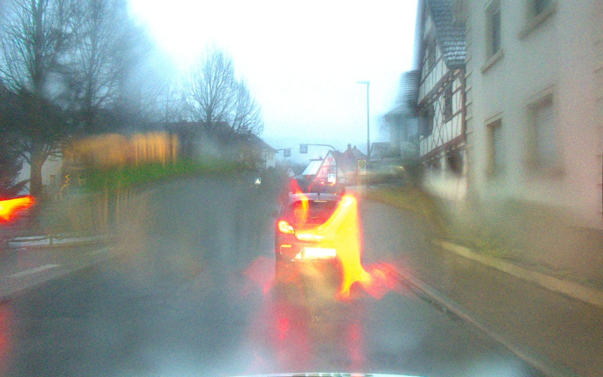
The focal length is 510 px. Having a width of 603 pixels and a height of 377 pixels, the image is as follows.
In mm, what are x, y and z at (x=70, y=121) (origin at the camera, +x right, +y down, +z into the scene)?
(-7426, -1919, 15944)

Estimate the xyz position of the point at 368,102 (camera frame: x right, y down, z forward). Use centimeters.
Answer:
(290, -364, 2351)

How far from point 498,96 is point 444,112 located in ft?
20.6

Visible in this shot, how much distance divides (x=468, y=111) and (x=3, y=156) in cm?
2071

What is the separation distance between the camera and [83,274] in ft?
29.6

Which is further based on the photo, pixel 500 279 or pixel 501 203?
pixel 501 203

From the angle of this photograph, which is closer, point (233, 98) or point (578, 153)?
point (578, 153)

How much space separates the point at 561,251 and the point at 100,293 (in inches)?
287

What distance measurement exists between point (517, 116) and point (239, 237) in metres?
9.10

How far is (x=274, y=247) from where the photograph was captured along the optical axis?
8.47 metres

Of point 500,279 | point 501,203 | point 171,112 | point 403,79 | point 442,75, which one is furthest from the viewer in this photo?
point 403,79

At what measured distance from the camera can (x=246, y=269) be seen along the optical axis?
843 cm

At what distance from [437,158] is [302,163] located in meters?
34.1

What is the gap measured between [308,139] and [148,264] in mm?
43728

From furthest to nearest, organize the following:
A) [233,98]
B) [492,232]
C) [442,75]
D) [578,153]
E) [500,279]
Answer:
[233,98]
[442,75]
[492,232]
[500,279]
[578,153]

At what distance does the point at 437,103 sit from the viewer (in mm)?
19370

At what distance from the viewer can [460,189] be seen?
16.0m

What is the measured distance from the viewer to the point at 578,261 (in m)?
7.72

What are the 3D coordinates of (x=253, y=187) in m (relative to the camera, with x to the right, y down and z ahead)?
(-6.52, 0.21, 62.27)

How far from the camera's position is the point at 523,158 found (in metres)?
9.98

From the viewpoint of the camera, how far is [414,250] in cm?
1271

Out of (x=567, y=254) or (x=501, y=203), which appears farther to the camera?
(x=501, y=203)

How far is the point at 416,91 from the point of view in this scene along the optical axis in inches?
886
